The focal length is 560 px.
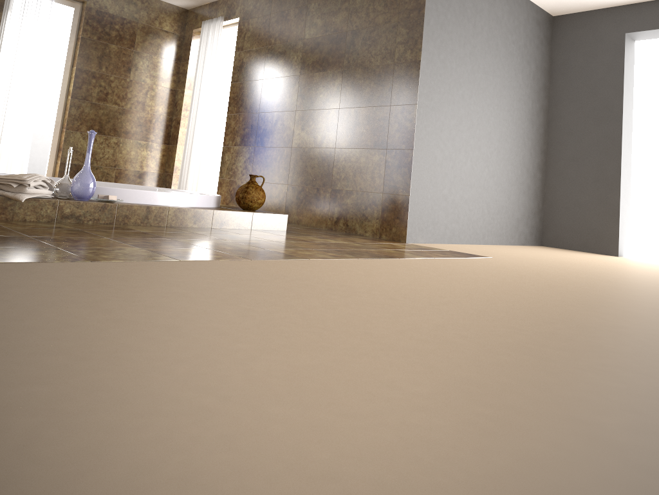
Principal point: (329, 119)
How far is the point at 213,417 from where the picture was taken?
0.73 metres

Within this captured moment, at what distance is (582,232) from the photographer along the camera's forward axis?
5.56m

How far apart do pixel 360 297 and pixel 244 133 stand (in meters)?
4.35

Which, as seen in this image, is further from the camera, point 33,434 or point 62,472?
point 33,434

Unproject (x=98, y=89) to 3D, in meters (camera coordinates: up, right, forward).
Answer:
(0.34, -2.67, 6.43)

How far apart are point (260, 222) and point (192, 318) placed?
2813 millimetres

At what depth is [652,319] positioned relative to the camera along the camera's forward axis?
6.15 ft

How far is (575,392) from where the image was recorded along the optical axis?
3.26 feet

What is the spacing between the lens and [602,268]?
376 cm

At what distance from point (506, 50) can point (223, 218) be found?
3206 millimetres

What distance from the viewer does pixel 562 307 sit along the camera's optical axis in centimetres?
192

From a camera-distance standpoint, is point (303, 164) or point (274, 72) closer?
point (303, 164)

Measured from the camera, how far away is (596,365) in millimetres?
1193

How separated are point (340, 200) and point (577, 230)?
8.43 ft

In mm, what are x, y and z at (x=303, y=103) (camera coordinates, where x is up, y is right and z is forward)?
(153, -250, 5332)

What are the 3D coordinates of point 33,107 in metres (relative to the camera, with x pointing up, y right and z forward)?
(0.12, -3.14, 5.89)

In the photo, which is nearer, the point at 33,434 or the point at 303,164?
the point at 33,434

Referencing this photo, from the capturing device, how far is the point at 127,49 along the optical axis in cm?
669

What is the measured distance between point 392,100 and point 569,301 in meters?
2.63

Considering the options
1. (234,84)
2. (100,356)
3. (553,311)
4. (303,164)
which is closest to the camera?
(100,356)

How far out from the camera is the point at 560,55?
6.03 m

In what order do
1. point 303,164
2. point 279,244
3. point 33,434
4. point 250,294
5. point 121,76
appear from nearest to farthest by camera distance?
point 33,434 → point 250,294 → point 279,244 → point 303,164 → point 121,76

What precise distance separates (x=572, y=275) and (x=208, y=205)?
2421 millimetres
